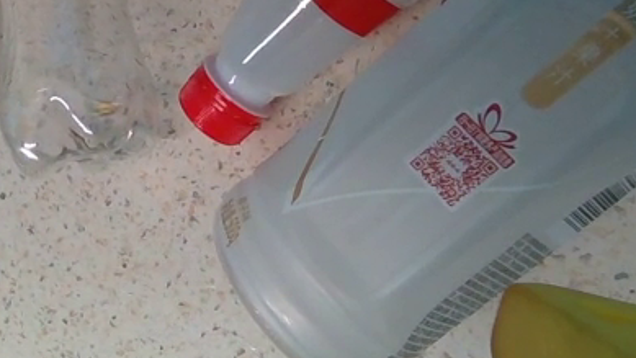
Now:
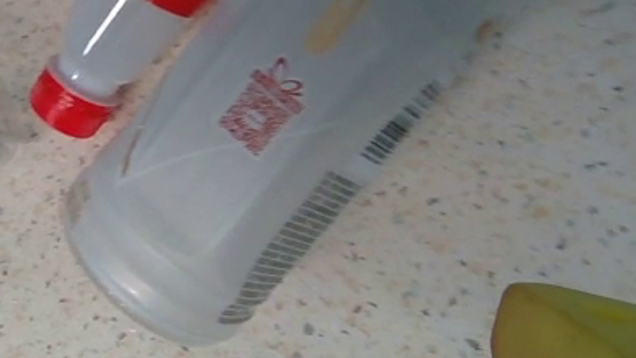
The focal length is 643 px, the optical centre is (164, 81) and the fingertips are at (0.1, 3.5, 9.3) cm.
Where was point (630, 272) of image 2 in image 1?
out of view
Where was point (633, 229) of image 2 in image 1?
out of view
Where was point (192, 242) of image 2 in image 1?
[362, 285]
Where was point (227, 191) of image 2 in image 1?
[411, 238]
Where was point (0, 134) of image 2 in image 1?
[138, 126]
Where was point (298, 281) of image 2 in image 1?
[449, 335]
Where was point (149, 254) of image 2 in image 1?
[313, 288]
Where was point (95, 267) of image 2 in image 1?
[249, 289]
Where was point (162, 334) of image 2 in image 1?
out of view
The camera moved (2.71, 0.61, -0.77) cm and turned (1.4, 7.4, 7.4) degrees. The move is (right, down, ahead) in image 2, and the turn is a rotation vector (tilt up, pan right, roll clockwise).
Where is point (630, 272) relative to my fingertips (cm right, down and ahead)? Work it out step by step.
Match in image 1: out of view, so can't triangulate
Depth ~ 17.7 cm
Right of the camera ~ 13.0 cm
Down from the camera ~ 5.3 cm
From the fingertips = (right, down, depth) - fingertips = (13.0, 5.3, 17.7) - (0.1, 3.5, 9.3) = (12.9, 1.8, 8.4) cm
Would the fingertips close on that exact spot? no
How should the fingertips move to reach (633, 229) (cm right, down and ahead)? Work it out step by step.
Match in image 1: out of view, so can't triangulate
Depth ~ 17.8 cm
Right of the camera ~ 13.2 cm
Down from the camera ~ 4.2 cm
From the fingertips = (right, down, depth) - fingertips = (13.2, 4.2, 17.8) - (0.1, 3.5, 9.3) = (13.1, 0.7, 8.5) cm
Would the fingertips close on that exact spot? no
